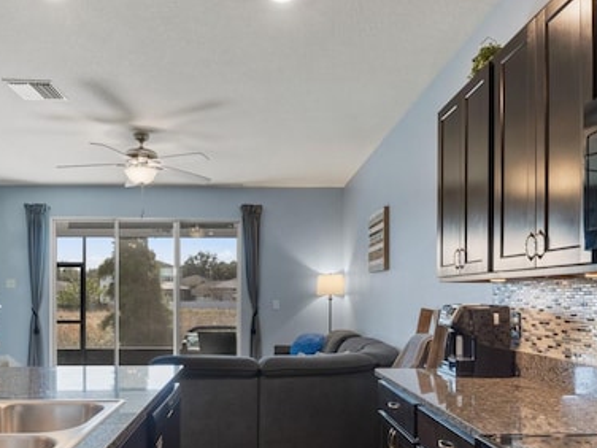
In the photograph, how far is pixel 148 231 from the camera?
711cm

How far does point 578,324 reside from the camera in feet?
6.78

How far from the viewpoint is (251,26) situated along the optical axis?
2.92 m

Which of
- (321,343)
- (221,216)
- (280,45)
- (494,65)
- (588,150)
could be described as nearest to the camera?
(588,150)

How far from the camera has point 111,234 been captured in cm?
703

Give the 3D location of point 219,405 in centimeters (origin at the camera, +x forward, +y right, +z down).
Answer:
(349, -54, 125)

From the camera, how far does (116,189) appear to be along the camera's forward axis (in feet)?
22.8

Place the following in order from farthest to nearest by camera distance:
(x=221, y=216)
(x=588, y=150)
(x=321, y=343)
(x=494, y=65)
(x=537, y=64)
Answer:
(x=221, y=216)
(x=321, y=343)
(x=494, y=65)
(x=537, y=64)
(x=588, y=150)

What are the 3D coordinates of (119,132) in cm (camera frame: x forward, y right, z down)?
(461, -157, -79)

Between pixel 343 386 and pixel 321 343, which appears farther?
pixel 321 343

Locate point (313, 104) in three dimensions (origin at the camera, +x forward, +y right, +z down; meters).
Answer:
(4.11, 0.10, -0.88)

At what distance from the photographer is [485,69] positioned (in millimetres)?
2316

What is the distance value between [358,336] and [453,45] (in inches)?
120

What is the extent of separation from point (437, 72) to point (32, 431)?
3087 mm

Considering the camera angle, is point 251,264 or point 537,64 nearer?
point 537,64

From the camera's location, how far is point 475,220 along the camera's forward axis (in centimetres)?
234

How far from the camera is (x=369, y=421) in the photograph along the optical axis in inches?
149

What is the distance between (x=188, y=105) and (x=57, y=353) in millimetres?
4435

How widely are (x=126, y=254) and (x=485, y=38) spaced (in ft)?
17.9

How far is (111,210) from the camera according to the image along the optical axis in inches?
274

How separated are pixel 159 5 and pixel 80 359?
5.49 meters

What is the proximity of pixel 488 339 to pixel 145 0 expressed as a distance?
7.60 ft

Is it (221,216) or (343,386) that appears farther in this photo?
(221,216)
